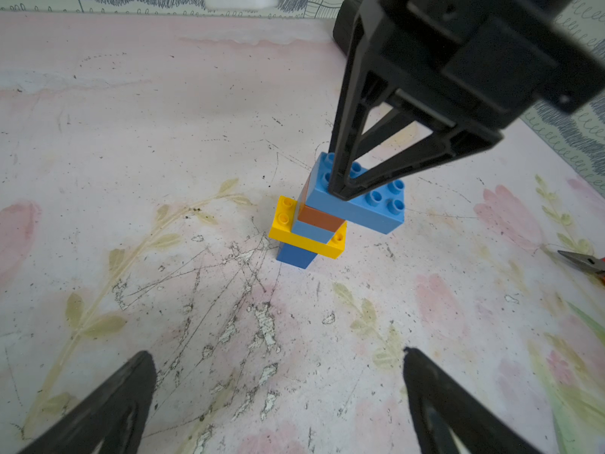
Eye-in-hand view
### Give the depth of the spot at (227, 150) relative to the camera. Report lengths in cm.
Somewhere near 30.1 centimeters.

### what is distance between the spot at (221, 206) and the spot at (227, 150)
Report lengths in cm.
Roughly 7.6 centimeters in a straight line.

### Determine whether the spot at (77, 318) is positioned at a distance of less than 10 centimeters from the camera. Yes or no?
No

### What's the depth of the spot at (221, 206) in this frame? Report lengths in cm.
Estimated at 26.5 centimeters.

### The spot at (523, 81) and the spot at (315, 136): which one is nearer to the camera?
The spot at (523, 81) is closer.

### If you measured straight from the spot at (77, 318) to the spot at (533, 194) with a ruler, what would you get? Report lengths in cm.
Looks like 61.0 centimeters.

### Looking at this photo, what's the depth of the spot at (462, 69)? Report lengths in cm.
Looks like 8.6 centimeters.

